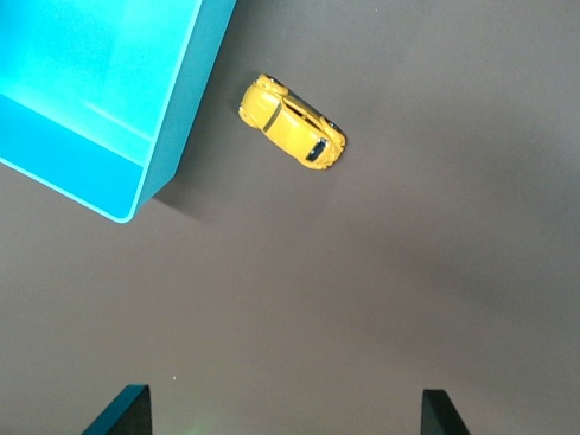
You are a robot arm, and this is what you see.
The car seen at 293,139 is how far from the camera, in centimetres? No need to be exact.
About 42cm

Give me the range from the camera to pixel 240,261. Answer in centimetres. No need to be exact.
About 52cm

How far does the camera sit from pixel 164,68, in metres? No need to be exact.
About 0.46m

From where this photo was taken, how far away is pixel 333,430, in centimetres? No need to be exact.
About 58cm

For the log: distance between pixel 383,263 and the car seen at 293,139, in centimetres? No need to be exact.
About 17cm

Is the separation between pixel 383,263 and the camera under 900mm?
Yep

